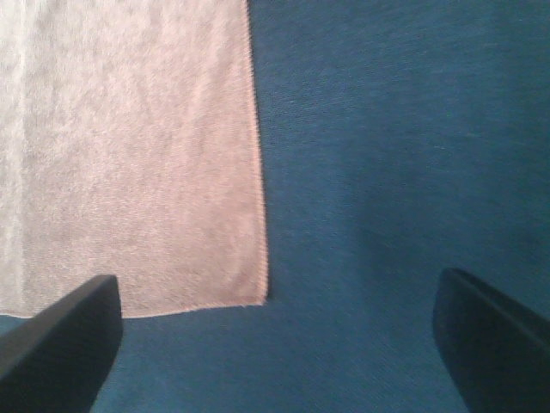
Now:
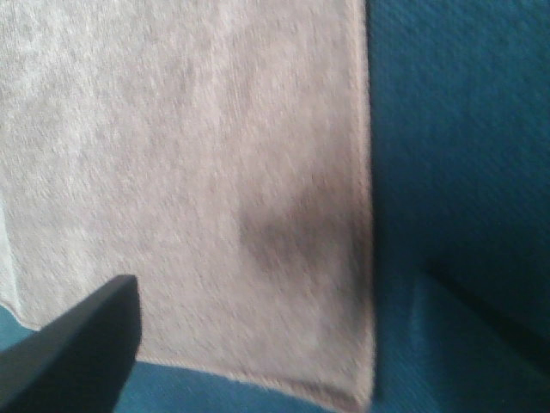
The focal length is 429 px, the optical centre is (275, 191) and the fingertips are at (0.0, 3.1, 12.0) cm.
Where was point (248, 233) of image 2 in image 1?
[200, 218]
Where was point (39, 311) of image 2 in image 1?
[40, 303]
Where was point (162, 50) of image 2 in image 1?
[155, 128]
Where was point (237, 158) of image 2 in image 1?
[195, 180]
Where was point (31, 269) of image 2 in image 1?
[38, 273]
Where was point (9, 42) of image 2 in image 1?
[48, 126]
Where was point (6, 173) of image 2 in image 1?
[31, 207]
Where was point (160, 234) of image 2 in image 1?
[143, 231]
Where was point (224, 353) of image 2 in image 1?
[182, 298]
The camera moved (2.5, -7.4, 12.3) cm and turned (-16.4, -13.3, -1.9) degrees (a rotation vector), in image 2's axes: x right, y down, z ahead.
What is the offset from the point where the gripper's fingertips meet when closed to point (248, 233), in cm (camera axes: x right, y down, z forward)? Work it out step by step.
In image 1: (200, 218)
Lens distortion: small
With the camera's turn undone = (200, 218) rotated by (16.4, 13.3, 1.9) degrees = (302, 93)
Disparity in y = 93 - 233 = -140 px
Pixels from centre = 93 - 191 = -98 px
Depth = (focal length * move down - pixels from centre * move ahead) / disparity = (429 * (-7.4) - (-98) * 12.3) / (-140) = (-3174.6 - (-1205.4)) / (-140) = -1969.2 / (-140) = 14.1 cm
Right of the camera = (x - centre x) * depth / focal length = (248 - 275) * 14.1 / 429 = -0.9 cm
Down from the camera = (y - centre y) * depth / focal length = (233 - 191) * 14.1 / 429 = 1.4 cm
From the fingertips = (right, down, depth) - fingertips = (-0.9, 1.4, 14.1) - (0.0, 3.1, 12.0) = (-0.9, -1.7, 2.1) cm
Between the fingers? no
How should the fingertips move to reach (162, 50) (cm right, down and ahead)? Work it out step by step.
In image 1: (155, 128)
Lens distortion: small
With the camera's turn undone = (155, 128) rotated by (16.4, 13.3, 1.9) degrees = (257, -5)
Disparity in x = 257 - 162 = 95 px
Pixels from centre = 257 - 275 = -18 px
Depth = (focal length * move right - pixels from centre * move ahead) / disparity = (429 * 2.5 - (-18) * 12.3) / 95 = (1072.5 - (-221.4)) / 95 = 1293.9 / 95 = 13.6 cm
Right of the camera = (x - centre x) * depth / focal length = (162 - 275) * 13.6 / 429 = -3.6 cm
Down from the camera = (y - centre y) * depth / focal length = (50 - 191) * 13.6 / 429 = -4.5 cm
From the fingertips = (right, down, depth) - fingertips = (-3.6, -4.5, 13.6) - (0.0, 3.1, 12.0) = (-3.6, -7.6, 1.6) cm
Between the fingers? no
